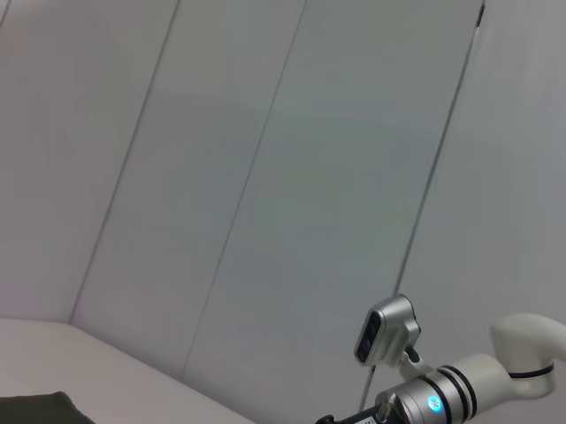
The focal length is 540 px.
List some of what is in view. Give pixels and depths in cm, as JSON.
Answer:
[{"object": "shirt", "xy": [35, 408], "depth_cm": 68.3}]

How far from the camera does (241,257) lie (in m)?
1.05

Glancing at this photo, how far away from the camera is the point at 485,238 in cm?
85.9

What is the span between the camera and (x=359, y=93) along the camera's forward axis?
3.351 ft

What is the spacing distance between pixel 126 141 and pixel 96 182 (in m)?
0.12

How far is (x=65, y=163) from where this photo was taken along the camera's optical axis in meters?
1.13

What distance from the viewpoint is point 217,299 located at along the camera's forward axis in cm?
105.4

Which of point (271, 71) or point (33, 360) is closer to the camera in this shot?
point (33, 360)

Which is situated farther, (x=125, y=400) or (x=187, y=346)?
(x=187, y=346)

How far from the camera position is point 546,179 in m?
0.84

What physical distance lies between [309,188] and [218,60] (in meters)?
0.39

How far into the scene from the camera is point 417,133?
3.120 ft

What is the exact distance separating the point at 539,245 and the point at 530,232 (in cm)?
2.3

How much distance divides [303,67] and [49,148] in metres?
0.54

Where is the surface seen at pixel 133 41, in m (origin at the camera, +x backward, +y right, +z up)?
(-1.193, -0.314, 0.383)

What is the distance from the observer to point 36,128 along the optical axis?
3.504 feet

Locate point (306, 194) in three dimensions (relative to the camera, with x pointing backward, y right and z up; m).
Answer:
(-1.021, 0.055, 0.039)

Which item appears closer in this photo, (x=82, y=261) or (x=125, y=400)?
(x=125, y=400)
